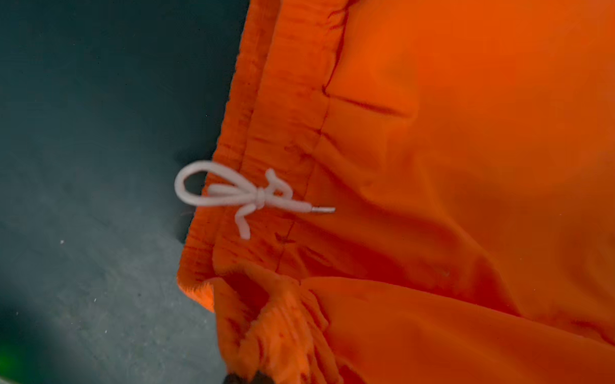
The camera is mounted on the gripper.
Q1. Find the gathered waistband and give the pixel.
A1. <289, 65>

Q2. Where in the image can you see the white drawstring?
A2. <241, 197>

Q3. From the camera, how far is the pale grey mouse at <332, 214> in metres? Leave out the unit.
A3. Pale grey mouse not found

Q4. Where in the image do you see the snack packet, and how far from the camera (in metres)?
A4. Not visible

